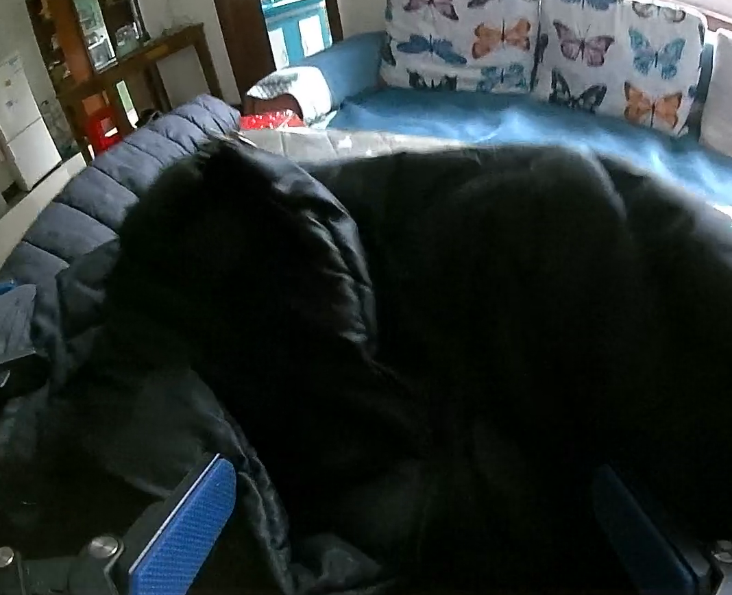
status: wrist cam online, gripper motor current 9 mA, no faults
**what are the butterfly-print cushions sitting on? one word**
Sofa.

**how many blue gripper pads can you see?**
There are two blue pads, one on each side.

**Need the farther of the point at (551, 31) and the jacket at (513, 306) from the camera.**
the point at (551, 31)

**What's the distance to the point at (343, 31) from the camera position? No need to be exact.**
156 cm

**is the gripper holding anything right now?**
No, the jaws are open and nothing is gripped between them.

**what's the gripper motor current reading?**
9 mA

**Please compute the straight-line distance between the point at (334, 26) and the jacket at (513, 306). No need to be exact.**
192 cm

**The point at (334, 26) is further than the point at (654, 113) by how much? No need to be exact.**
61 cm

